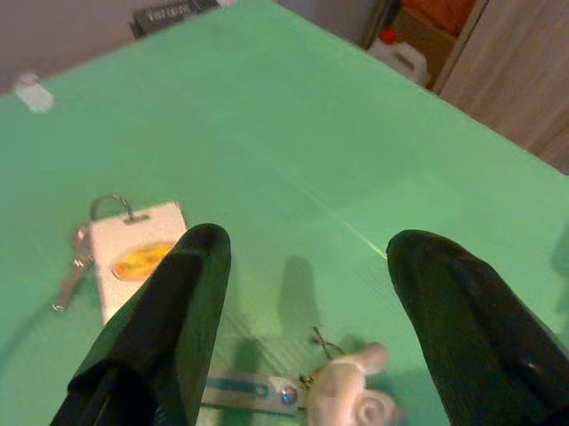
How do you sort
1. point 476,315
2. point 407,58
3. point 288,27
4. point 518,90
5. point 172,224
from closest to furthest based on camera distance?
point 476,315 → point 172,224 → point 288,27 → point 518,90 → point 407,58

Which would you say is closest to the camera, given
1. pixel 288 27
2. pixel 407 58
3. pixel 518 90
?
pixel 288 27

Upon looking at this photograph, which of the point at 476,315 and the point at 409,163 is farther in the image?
the point at 409,163

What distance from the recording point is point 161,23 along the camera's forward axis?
34.7 centimetres

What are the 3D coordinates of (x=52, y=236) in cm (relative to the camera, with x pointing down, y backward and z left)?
(1.1, -19.7, 13.0)

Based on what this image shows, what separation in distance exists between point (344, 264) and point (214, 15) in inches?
10.49

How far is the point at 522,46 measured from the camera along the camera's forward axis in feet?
2.04

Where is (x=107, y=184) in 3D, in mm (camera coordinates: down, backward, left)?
(-19, -220, 111)

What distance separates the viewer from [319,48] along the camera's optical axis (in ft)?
1.03

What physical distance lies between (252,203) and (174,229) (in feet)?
0.16

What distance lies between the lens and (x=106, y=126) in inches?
9.68

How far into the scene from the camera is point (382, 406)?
0.15 meters

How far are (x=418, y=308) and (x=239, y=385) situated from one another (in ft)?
0.35

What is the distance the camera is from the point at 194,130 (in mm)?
250

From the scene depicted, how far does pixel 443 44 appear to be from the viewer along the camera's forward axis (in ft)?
2.72

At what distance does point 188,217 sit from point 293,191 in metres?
0.07

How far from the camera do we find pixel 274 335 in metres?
0.18

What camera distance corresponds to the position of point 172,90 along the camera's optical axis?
0.888ft

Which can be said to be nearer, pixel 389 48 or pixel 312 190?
pixel 312 190

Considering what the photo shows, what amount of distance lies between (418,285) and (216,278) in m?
0.05

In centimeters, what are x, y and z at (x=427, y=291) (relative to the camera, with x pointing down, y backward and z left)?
(1.7, -8.3, -3.2)

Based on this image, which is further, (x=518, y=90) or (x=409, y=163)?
(x=518, y=90)

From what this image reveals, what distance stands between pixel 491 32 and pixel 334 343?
0.70 m
